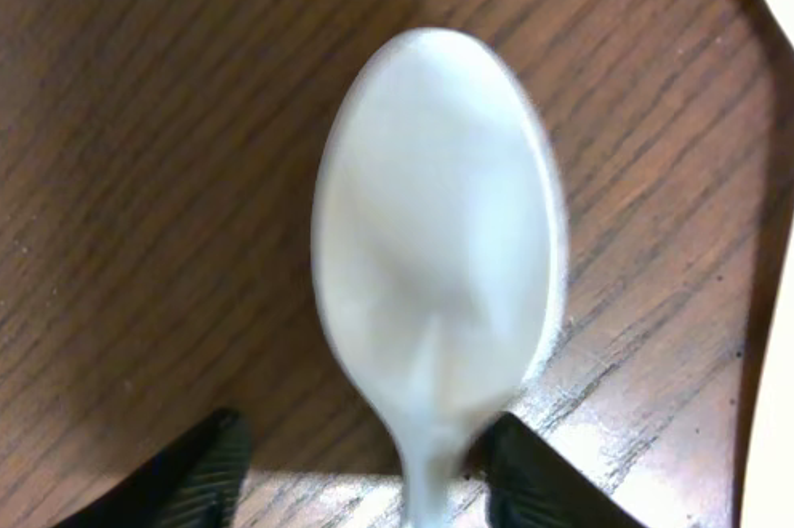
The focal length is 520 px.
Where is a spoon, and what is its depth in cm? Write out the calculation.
Position in the image: (439, 216)
Endpoints: (316, 289), (564, 289)
Apparent size = 564 - 316 = 248 px
Physical size ~ 4.3 cm
Depth = focal length * physical size / apparent size = 520 * 4.3 / 248 = 9.0 cm
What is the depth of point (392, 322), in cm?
8.6
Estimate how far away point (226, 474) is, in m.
0.094
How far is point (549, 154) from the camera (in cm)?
8.6
